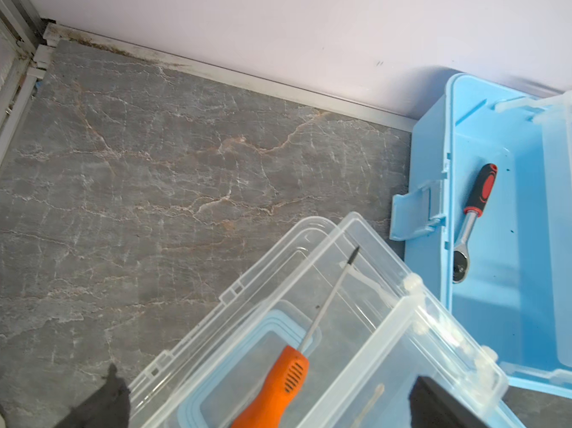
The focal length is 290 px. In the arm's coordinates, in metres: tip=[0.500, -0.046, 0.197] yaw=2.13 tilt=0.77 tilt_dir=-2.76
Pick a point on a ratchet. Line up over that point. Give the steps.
Ratchet: at (471, 221)
Spot straight below the gripper: (229, 349)
Offset right in the picture ≈ 0.262 m
Offset up in the picture ≈ 0.123 m
Picture right, in the arm's axes = (cos(yaw), sin(yaw)) = (cos(2.13), sin(2.13)) = (-0.531, 0.848)
Picture up, in the arm's axes = (-sin(yaw), cos(yaw)) = (-0.848, -0.531)
Move = offset right × picture right + offset up × picture up = 0.262 × (-0.531, 0.848) + 0.123 × (-0.848, -0.531) = (-0.243, 0.157) m
Target = tip + move = (0.500, -0.046) + (-0.243, 0.157) = (0.257, 0.111) m
Distance to move = √((-0.243)² + 0.157²) = 0.289 m
Already lined up (within 0.02 m)? 0.289 ≥ 0.02, so no
